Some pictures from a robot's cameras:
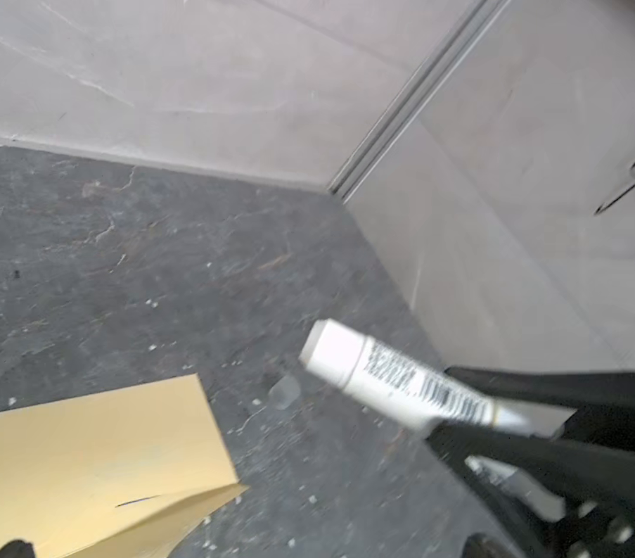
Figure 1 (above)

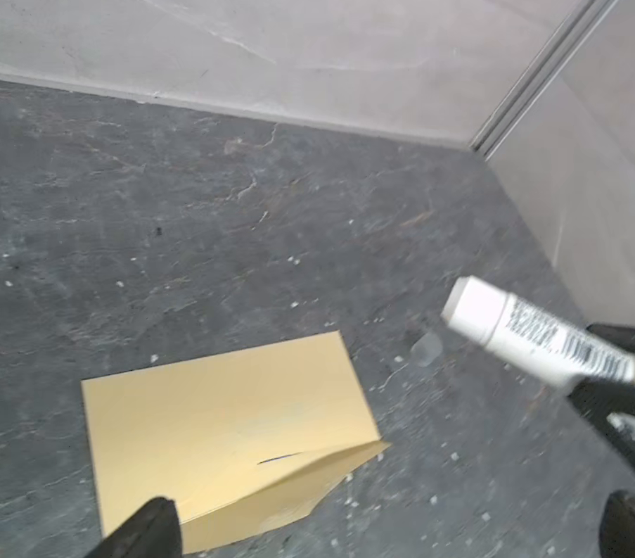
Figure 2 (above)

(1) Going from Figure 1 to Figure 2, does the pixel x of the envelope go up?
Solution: Yes
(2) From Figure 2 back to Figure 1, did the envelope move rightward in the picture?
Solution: No
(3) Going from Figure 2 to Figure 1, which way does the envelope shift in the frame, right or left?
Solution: Left
